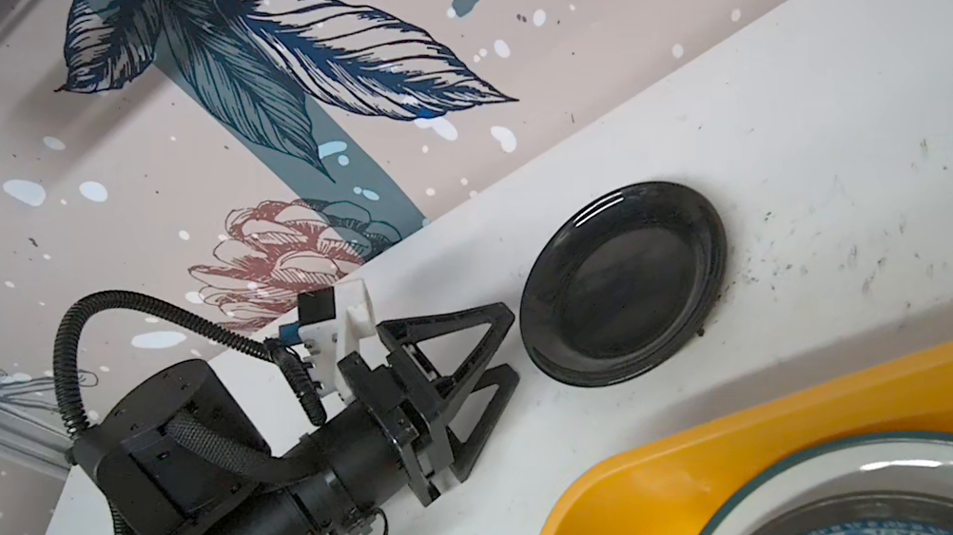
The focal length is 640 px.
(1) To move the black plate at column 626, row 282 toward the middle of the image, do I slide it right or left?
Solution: left
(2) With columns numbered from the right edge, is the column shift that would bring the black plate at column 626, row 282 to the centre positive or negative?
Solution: positive
